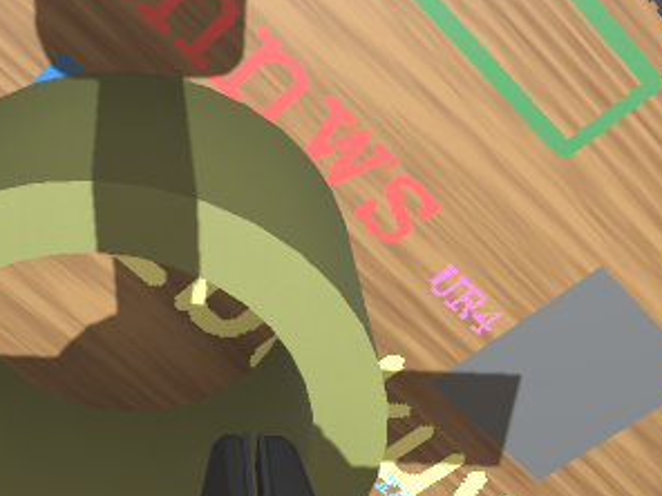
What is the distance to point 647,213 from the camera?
206 mm

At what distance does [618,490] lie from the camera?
249 mm

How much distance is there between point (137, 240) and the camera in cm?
14.1

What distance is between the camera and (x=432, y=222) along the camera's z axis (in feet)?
0.66

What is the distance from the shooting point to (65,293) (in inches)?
7.95

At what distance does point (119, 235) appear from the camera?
14.0cm

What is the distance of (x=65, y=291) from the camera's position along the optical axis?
0.20 m

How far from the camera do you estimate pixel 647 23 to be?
0.18 metres
